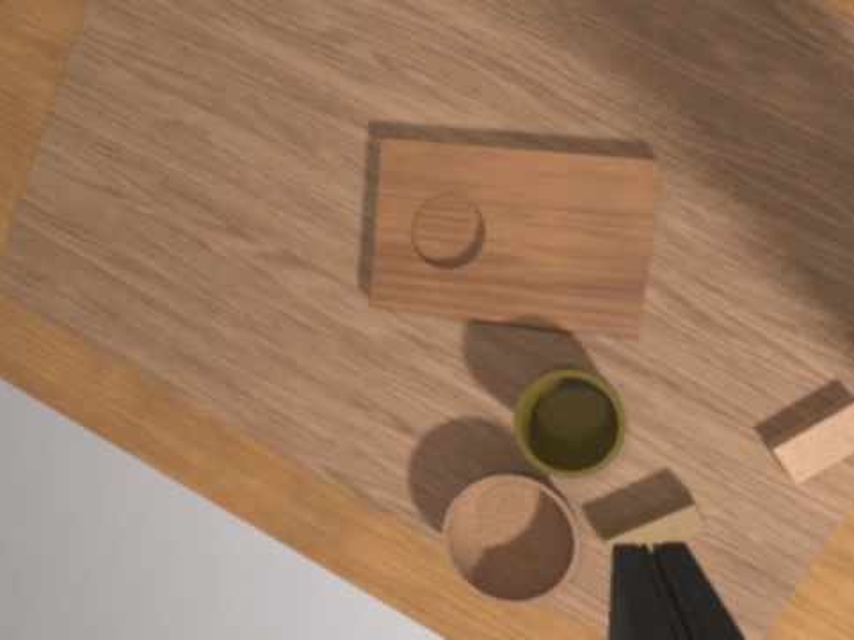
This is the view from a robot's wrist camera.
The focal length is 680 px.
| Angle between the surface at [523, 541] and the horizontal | 0 deg |
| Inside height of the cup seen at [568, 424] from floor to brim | 4.2 centimetres |
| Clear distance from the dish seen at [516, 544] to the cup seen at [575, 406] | 1.2 centimetres |
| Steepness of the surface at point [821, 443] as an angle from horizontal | 0 deg |
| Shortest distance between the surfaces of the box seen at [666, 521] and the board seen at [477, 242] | 10.8 centimetres |
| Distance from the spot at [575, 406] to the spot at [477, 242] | 12.4 centimetres |
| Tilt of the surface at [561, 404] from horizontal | 0 deg |
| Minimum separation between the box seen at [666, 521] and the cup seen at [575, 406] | 5.2 centimetres |
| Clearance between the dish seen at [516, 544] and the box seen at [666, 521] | 1.6 centimetres |
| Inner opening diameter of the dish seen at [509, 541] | 8.2 centimetres |
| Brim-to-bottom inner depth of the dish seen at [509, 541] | 3.1 centimetres |
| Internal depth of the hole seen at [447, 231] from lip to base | 0.7 centimetres |
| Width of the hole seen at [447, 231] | 4.9 centimetres |
